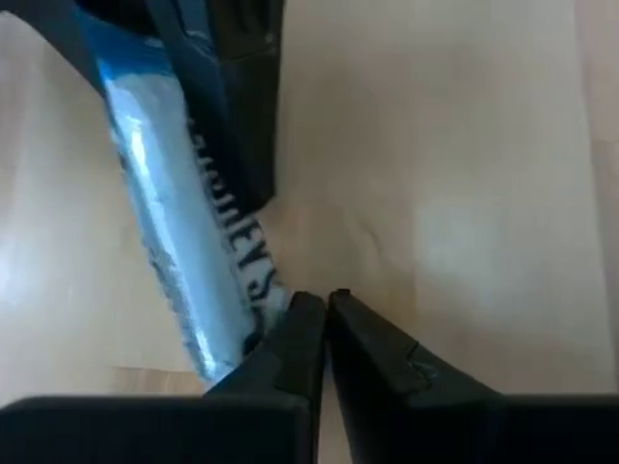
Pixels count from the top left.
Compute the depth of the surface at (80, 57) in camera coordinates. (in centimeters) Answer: 8.6
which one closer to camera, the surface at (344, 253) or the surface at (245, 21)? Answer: surface at (245, 21)
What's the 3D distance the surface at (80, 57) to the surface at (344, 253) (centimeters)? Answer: 7.7
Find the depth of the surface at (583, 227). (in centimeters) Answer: 10.4
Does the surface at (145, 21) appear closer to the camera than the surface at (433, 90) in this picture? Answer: Yes.
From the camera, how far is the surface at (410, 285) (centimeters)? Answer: 10.8
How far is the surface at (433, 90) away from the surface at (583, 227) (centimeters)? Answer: 5.1
